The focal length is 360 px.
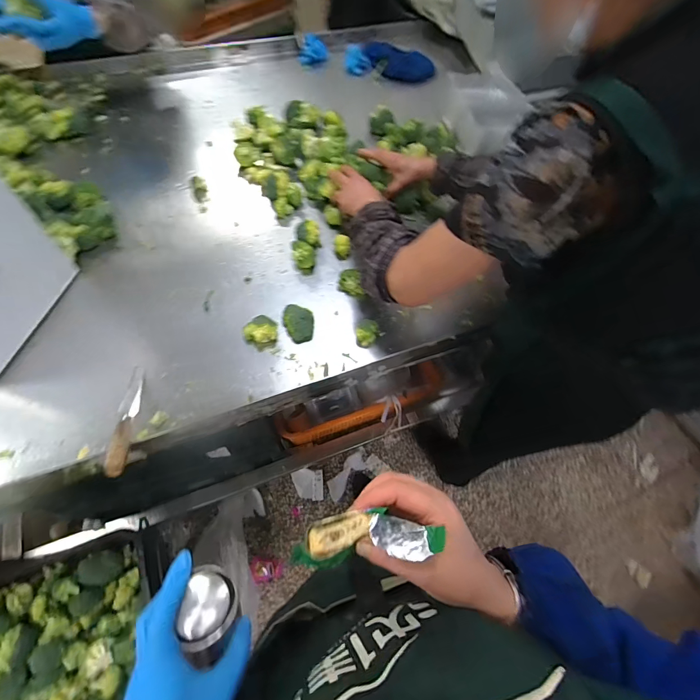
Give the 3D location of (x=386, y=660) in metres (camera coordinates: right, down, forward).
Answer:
(0.026, 0.223, 0.258)

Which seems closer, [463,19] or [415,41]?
[463,19]

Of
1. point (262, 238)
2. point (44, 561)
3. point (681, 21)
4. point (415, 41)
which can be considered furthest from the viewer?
point (415, 41)

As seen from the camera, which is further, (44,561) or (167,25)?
(167,25)

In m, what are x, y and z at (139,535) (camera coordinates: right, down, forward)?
(-0.591, 0.522, 1.013)

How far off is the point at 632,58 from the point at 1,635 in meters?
1.830

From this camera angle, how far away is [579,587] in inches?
11.74

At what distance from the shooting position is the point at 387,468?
141.7cm

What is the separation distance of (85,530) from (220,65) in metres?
1.519

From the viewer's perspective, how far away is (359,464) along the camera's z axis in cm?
141.8

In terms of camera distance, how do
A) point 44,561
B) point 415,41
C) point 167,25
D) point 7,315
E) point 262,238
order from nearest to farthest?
1. point 7,315
2. point 262,238
3. point 44,561
4. point 415,41
5. point 167,25

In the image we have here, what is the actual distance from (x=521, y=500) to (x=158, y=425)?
4.404 feet

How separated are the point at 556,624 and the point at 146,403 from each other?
620 mm

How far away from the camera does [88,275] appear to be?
718 millimetres

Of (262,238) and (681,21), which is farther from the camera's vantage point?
(262,238)

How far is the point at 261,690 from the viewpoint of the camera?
0.377 metres

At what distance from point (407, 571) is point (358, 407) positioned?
1059 millimetres

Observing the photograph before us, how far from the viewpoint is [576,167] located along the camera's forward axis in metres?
0.363

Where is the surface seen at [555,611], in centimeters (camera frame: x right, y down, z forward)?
(15.9, 20.2, 27.8)

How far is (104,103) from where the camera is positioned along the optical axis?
1.020m

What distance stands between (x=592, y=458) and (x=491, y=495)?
0.466m

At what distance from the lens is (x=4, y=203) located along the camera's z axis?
529 mm

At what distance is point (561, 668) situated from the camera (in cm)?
20.7
